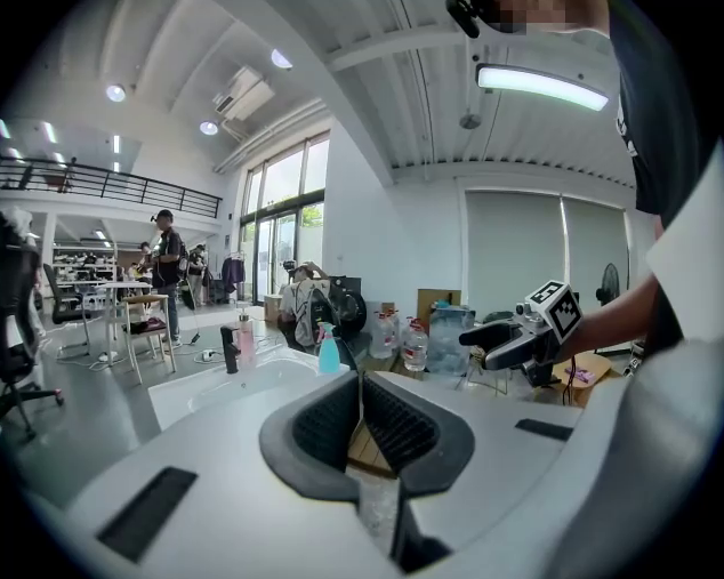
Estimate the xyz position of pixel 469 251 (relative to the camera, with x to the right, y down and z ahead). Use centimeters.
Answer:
(165.2, -57.5, 236.4)

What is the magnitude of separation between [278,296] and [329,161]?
119.33 inches

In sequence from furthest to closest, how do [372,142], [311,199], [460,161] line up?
[311,199] > [460,161] > [372,142]

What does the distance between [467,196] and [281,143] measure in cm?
501.2

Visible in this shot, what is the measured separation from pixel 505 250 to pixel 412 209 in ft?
5.248

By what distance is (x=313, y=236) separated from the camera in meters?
3.727

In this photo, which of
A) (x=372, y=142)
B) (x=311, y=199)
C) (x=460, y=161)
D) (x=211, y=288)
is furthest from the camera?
(x=211, y=288)

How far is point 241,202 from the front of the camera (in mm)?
4818

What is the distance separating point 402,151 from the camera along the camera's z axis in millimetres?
2116

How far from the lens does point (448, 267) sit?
2.476 metres

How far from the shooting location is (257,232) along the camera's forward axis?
4539 mm

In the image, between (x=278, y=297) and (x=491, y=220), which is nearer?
(x=491, y=220)

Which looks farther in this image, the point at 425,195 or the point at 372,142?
the point at 425,195

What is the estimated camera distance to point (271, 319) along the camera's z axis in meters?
3.118

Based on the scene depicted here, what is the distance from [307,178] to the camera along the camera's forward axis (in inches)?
148.34

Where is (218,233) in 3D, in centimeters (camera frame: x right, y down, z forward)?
(-524.2, -204.7, 506.7)

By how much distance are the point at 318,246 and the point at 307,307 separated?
2.516 m

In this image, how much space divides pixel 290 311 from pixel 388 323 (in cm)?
116.4

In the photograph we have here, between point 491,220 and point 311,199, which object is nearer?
point 491,220

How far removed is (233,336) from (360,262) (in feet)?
8.489

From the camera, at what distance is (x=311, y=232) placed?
3757 mm

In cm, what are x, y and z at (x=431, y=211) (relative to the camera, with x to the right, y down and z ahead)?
(110.5, -124.2, 251.4)

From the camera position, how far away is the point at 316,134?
358.4cm
